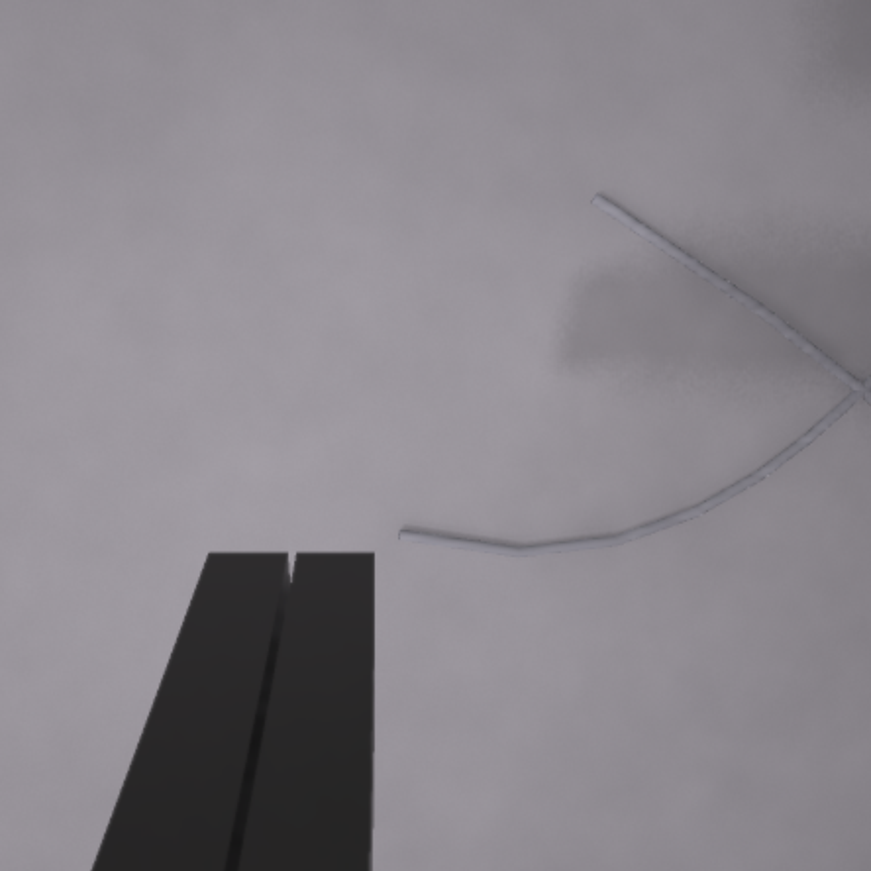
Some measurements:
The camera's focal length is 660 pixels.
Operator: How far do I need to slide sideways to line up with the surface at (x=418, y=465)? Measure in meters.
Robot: 0.020 m to the right
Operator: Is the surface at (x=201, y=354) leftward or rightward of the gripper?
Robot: left
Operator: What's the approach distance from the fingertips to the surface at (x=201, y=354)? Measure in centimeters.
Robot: approx. 10.6 cm
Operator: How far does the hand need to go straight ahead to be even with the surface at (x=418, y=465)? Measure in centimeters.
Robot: approx. 9.7 cm
